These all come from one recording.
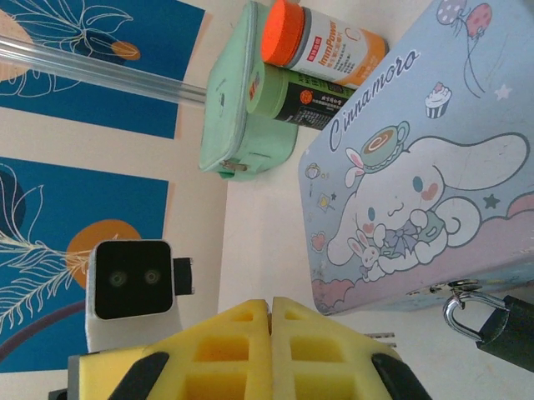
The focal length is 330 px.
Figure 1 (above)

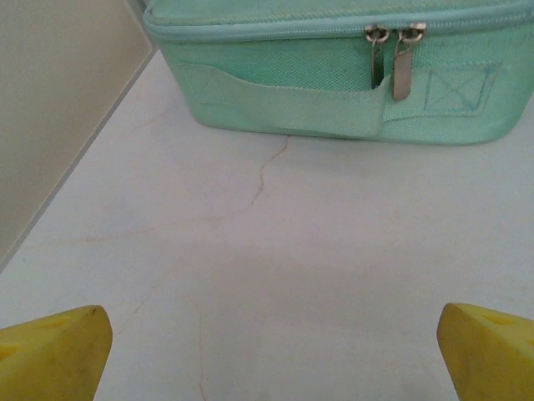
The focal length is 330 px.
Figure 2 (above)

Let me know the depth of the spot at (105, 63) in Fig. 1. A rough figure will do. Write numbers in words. Seven hundred forty millimetres.
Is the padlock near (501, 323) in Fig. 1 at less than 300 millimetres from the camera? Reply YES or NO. YES.
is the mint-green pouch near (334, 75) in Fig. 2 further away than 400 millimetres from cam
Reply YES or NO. NO.
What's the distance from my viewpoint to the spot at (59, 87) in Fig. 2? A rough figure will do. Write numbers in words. Three hundred forty-six millimetres.
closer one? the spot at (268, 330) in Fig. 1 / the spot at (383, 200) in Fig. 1 The spot at (268, 330) in Fig. 1.
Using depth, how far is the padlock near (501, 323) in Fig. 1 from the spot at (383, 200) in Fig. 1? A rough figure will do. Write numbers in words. Seventy-nine millimetres.
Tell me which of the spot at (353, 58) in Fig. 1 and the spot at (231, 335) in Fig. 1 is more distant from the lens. The spot at (353, 58) in Fig. 1.
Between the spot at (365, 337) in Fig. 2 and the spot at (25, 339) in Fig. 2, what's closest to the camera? The spot at (25, 339) in Fig. 2.
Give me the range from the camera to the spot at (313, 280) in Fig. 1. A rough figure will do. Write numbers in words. Two hundred thirty-one millimetres.
